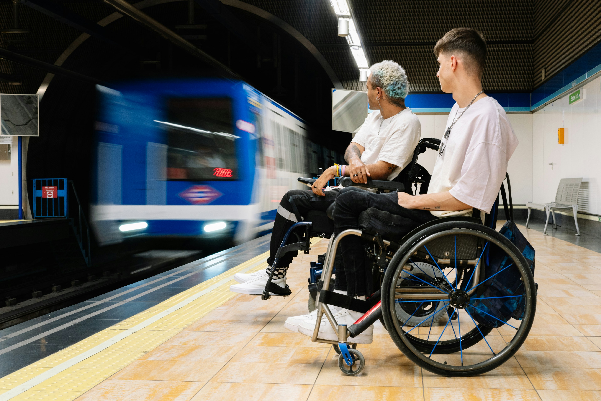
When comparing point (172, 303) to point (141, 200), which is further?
point (141, 200)

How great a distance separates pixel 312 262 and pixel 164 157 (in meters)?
4.47

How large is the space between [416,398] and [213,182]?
5.37 m

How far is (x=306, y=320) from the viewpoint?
2131mm

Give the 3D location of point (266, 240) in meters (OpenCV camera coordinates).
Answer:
(-0.52, 0.62, 7.39)

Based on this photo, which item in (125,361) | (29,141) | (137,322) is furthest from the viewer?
(29,141)

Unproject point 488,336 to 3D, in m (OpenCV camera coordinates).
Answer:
(1.04, 0.75, 2.66)

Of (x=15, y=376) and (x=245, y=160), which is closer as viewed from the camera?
(x=15, y=376)

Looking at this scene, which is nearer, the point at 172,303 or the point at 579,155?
the point at 172,303

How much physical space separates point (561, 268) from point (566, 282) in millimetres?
782

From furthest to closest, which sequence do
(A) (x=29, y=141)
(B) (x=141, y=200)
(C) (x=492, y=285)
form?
(A) (x=29, y=141), (B) (x=141, y=200), (C) (x=492, y=285)

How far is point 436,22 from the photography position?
1047 centimetres

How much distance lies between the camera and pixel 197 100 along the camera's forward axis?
6.79m

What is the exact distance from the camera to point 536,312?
3053mm

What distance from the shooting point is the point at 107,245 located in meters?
9.62

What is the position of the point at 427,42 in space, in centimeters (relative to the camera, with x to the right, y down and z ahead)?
(280, -350, 1068)

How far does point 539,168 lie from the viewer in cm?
1123

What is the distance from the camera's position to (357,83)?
12398 millimetres

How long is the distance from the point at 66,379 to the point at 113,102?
5.12 metres

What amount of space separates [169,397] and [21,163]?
1101cm

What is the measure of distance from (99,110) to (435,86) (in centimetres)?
799

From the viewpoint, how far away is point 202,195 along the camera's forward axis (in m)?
6.80

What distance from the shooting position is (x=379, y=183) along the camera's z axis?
2141 mm
